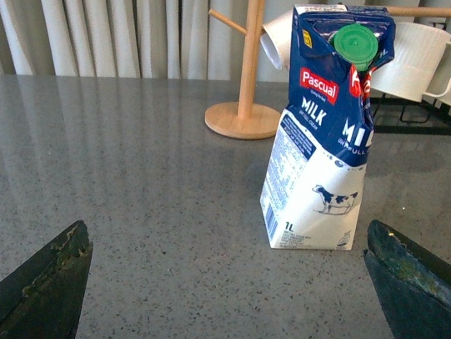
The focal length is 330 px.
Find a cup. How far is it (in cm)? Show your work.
Pixel: (404, 78)
Edges: (404, 98), (421, 24)
Size in pixels = sqrt((421 - 404)^2 + (98 - 24)^2) = 76 px
Real size ≈ 9.8 cm
Depth = focal length * real size / size in pixels = 330 * 9.8 / 76 = 42.6 cm
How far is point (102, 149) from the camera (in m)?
0.455
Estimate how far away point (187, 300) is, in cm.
25.3
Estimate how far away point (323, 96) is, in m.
0.245
